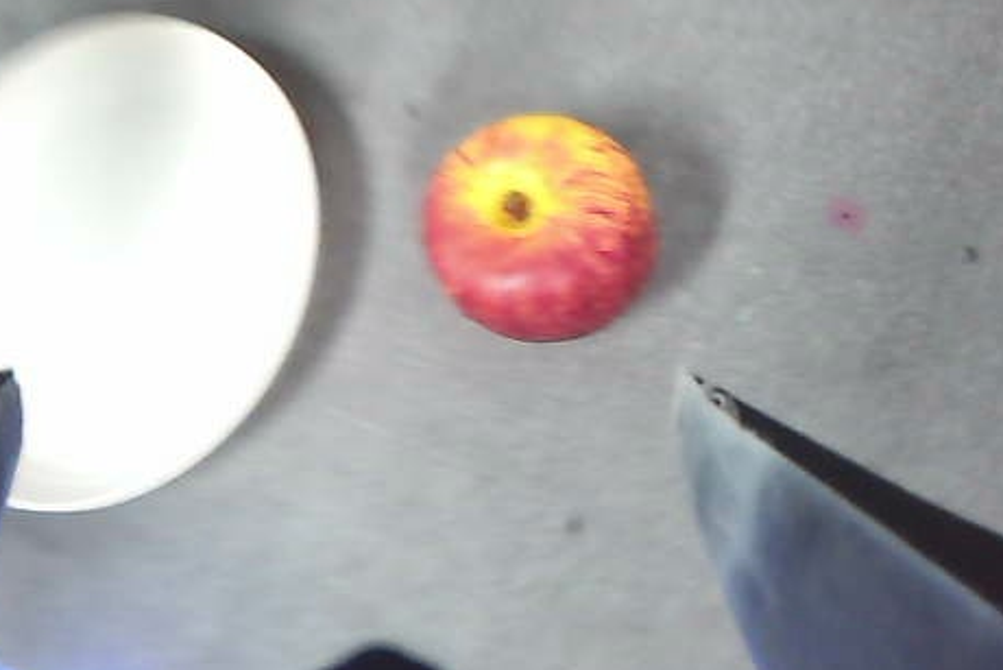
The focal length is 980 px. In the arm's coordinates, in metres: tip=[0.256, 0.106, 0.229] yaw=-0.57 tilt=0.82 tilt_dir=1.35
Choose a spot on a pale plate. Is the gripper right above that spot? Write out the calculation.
Pale plate: pixel (101, 230)
Going straight down, the gripper lands at: (591, 522)
Gap right in the image ≈ -0.198 m
Gap up in the image ≈ 0.124 m
Image right, in the arm's axes = (cos(yaw), sin(yaw)) = (cos(-0.57), sin(-0.57)) = (0.842, -0.540)
Image up, in the arm's axes = (-sin(yaw), cos(yaw)) = (0.540, 0.842)
Move = gap right × image right + gap up × image up = -0.198 × (0.842, -0.540) + 0.124 × (0.540, 0.842) = (-0.100, 0.211) m
New position = tip + move = (0.256, 0.106) + (-0.100, 0.211) = (0.156, 0.317) m
Length of the move = √((-0.100)² + 0.211²) = 0.233 m
Lined up (within 0.02 m)? 0.233 ≥ 0.02, so no
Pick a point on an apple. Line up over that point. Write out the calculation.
Apple: pixel (537, 208)
Going straight down, the gripper lands at: (591, 522)
Gap right in the image ≈ 0.000 m
Gap up in the image ≈ 0.085 m
Image right, in the arm's axes = (cos(yaw), sin(yaw)) = (cos(-0.57), sin(-0.57)) = (0.842, -0.540)
Image up, in the arm's axes = (-sin(yaw), cos(yaw)) = (0.540, 0.842)
Move = gap right × image right + gap up × image up = 0.000 × (0.842, -0.540) + 0.085 × (0.540, 0.842) = (0.046, 0.072) m
New position = tip + move = (0.256, 0.106) + (0.046, 0.072) = (0.302, 0.178) m
Length of the move = √(0.046² + 0.072²) = 0.085 m
Lined up before the move (within 0.02 m)? 0.085 ≥ 0.02, so no
